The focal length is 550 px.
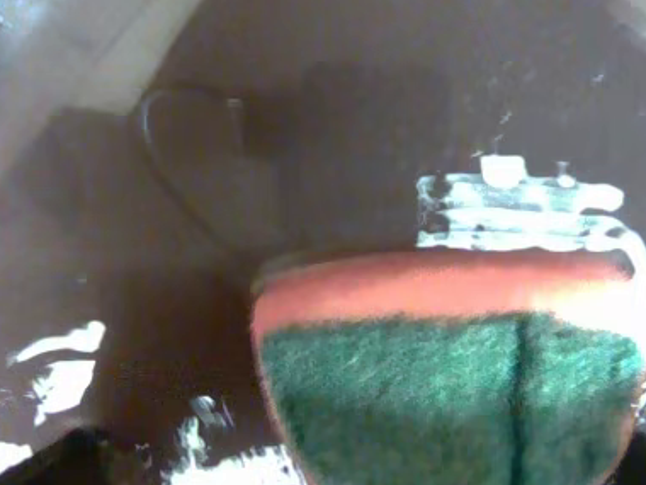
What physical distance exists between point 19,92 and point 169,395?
0.170ft

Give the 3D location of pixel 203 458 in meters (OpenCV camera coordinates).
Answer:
(-0.020, 0.037, 0.094)

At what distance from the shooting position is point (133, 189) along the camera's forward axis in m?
0.087

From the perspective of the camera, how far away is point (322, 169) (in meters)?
0.084

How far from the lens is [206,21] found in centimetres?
8.2

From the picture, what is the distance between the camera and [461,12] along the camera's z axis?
8.0 cm

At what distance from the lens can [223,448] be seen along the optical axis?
0.093 meters

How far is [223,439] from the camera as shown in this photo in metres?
0.093

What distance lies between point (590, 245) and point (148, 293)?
0.070 m

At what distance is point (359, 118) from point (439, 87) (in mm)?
13

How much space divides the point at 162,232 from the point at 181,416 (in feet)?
0.101

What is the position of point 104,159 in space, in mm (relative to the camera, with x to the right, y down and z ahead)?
(-33, -13, 87)

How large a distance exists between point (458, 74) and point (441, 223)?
22 millimetres

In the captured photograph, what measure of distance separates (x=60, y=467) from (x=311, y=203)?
0.052 meters

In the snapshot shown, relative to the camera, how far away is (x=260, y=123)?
0.084 metres

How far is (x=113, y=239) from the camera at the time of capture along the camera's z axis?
0.089 metres

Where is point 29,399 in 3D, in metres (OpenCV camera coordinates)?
(-0.049, 0.026, 0.094)

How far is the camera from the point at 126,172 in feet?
0.285
